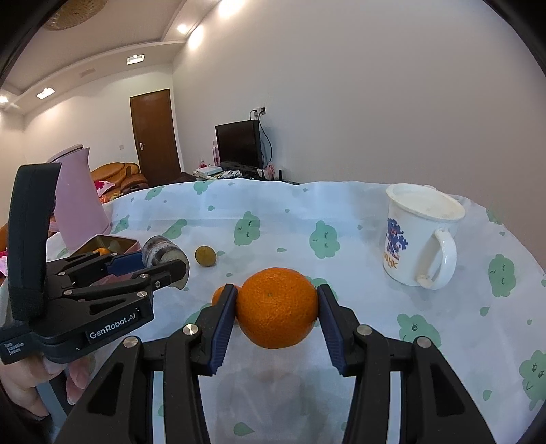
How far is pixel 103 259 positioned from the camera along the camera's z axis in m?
0.14

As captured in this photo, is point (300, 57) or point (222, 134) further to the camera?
point (222, 134)

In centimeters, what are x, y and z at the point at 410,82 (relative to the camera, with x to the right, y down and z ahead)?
(68.3, -77.8, 68.6)

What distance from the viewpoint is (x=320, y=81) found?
1.08 meters

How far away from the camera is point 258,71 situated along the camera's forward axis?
142.1 centimetres

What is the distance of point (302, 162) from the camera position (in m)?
1.51

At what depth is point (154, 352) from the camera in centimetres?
6.2

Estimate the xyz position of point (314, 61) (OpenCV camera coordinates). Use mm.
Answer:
(257, -1163, 1024)

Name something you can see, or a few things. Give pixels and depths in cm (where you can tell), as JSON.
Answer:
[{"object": "white printed mug", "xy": [416, 239], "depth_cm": 17.3}, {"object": "pink kettle", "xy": [78, 204]}]

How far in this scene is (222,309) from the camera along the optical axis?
92 millimetres

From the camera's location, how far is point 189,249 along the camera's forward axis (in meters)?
0.30

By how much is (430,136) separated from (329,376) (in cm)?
113.5

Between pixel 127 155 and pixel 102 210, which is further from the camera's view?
pixel 127 155

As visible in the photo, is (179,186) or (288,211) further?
(179,186)

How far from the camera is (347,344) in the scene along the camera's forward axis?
0.226ft

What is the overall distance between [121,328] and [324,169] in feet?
4.77

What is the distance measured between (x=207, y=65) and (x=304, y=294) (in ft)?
9.92

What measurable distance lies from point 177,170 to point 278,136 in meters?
3.20
